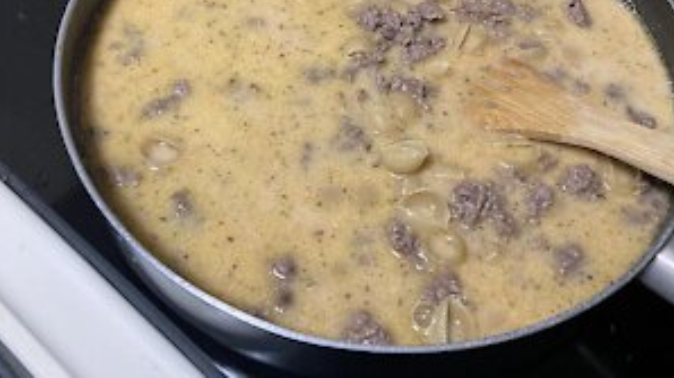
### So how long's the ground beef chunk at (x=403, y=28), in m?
0.05

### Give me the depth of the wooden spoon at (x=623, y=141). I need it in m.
0.70

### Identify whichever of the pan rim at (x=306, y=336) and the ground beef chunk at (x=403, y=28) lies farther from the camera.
ground beef chunk

